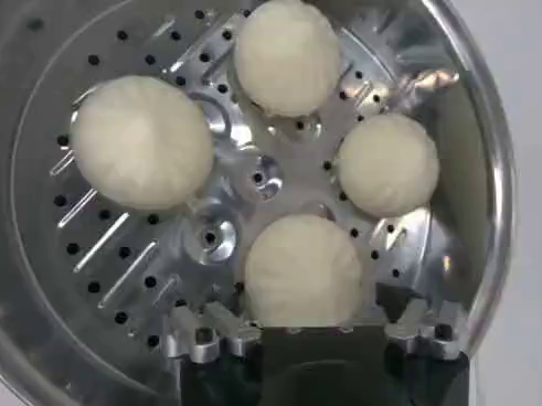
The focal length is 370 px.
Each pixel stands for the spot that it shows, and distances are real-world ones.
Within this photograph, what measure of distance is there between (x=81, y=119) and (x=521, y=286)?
0.39 metres

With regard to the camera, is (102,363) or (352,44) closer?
(102,363)

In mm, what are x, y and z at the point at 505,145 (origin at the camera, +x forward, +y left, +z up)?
(213, -143, 35)

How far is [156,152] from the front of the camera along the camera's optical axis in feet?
0.62

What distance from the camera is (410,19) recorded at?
242 mm

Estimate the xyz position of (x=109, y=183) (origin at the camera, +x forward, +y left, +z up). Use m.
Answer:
(0.191, 0.081, 0.010)

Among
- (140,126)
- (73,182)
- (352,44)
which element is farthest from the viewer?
(352,44)

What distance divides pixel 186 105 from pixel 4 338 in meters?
0.13

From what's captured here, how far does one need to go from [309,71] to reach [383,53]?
0.261 feet

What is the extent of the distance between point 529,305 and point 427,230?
0.556ft

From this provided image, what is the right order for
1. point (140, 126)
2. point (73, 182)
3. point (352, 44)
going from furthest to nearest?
1. point (352, 44)
2. point (73, 182)
3. point (140, 126)

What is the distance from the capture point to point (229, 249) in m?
0.24

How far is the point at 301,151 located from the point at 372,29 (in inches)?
4.19

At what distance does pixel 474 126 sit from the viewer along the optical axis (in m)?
0.22

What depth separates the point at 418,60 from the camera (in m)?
0.25

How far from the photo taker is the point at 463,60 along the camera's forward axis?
0.736 ft

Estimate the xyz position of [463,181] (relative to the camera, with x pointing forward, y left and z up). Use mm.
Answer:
(229, -125, 14)

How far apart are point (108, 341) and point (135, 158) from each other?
0.344ft

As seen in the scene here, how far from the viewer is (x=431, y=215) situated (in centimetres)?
25.7

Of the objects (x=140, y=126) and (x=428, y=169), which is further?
(x=428, y=169)

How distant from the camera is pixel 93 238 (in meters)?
0.22

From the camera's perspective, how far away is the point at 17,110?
8.25 inches

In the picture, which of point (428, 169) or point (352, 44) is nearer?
point (428, 169)
